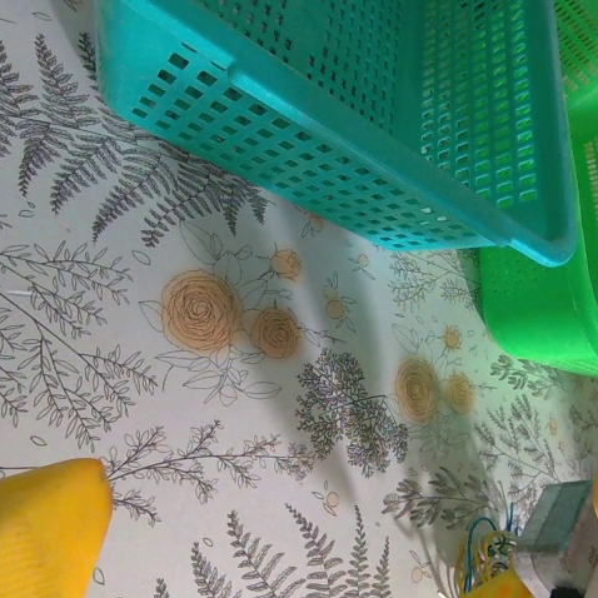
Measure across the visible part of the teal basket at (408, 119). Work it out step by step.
Actual size ~ 22.8 cm
Edge pixels: (153, 132), (567, 132)
Size in pixels = 567 - 153 = 414 px
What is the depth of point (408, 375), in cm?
30.6
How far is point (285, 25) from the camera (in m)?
0.307
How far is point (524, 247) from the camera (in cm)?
22.4
